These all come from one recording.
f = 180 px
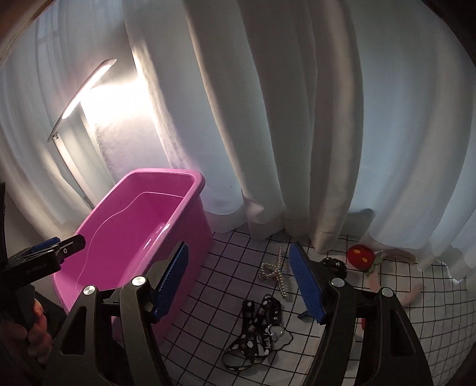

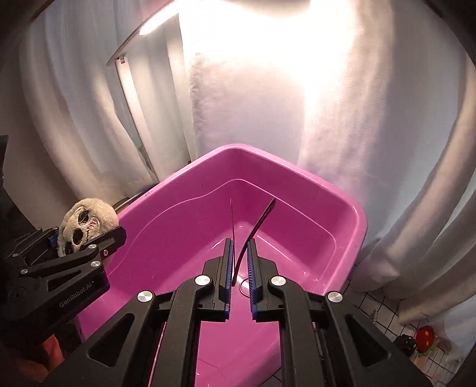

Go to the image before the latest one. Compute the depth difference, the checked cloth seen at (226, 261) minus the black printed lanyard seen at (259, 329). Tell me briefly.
The checked cloth seen at (226, 261) sits 122 millimetres further back.
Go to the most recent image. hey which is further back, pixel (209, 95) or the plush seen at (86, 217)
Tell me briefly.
I think pixel (209, 95).
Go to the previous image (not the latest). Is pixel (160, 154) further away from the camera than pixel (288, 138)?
Yes
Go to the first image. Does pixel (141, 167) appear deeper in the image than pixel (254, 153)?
Yes
